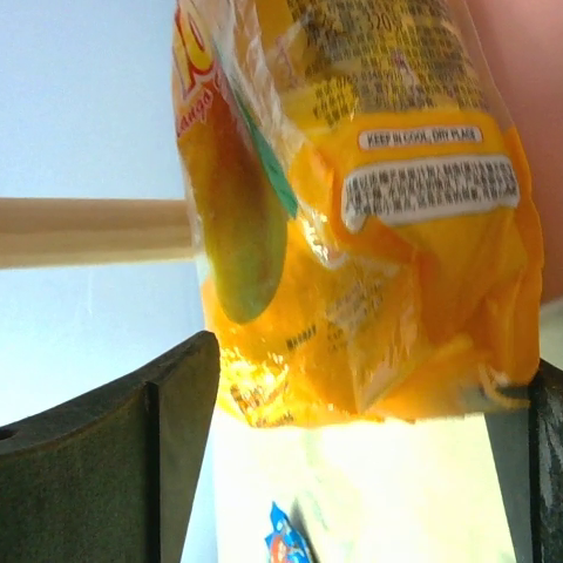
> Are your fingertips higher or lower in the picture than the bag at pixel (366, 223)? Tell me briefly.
In the picture, the fingertips appear lower than the bag at pixel (366, 223).
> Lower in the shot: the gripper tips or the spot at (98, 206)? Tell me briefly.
The gripper tips are lower in the shot.
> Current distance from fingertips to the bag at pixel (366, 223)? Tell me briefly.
Around 2.4 inches to the bag at pixel (366, 223).
